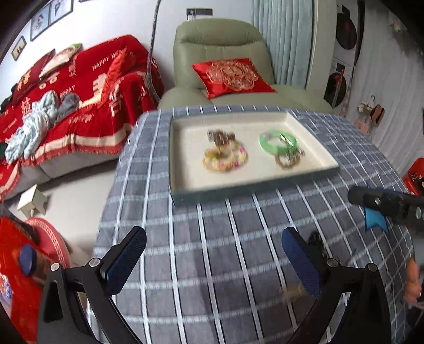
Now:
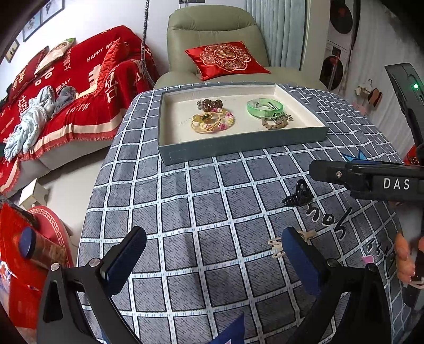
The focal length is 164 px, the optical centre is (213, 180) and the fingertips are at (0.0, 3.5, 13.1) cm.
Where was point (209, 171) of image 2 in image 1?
[223, 217]
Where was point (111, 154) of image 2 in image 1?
[117, 188]
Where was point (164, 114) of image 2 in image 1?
[174, 148]
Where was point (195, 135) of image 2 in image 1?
[207, 174]
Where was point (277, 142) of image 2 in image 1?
[290, 182]
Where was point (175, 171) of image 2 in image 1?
[187, 215]
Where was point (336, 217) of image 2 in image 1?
[341, 260]
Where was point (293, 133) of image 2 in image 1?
[307, 175]
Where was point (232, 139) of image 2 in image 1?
[248, 185]
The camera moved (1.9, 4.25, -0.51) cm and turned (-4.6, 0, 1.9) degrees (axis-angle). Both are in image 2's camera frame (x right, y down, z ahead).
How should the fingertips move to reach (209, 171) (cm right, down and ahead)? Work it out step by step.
In image 1: (223, 217)
Lens distortion: small
With the camera's turn undone = (223, 217) rotated by (4.6, 0, -1.9) degrees = (224, 203)
Parallax in y = 203 - 171 = 32 px
Pixels from centre = 203 - 180 = 23 px
Depth = (focal length · move down - pixels from centre · move ahead) / parallax = (164 · 4.25 - 23 · (-0.51)) / 32 = (697 - (-11.73)) / 32 = 708.73 / 32 = 22.1 cm
Right of the camera = (x - centre x) · depth / focal length = (209 - 213) · 22.1 / 164 = -0.5 cm
Down from the camera = (y - centre y) · depth / focal length = (171 - 180) · 22.1 / 164 = -1.2 cm
Offset = (right, down, depth) - fingertips = (-0.5, -1.2, 22.1) - (0.0, 3.5, 13.1) = (-0.5, -4.7, 9.0) cm
Between the fingers? no
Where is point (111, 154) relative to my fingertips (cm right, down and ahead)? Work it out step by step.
In image 1: (117, 188)
Lens distortion: too large to triangulate
Depth ≈ 23.9 cm
Right of the camera ≈ -17.6 cm
Down from the camera ≈ -4.5 cm
Offset = (right, down, depth) - fingertips = (-17.6, -4.5, 23.9) - (0.0, 3.5, 13.1) = (-17.6, -8.0, 10.8) cm
Between the fingers? no
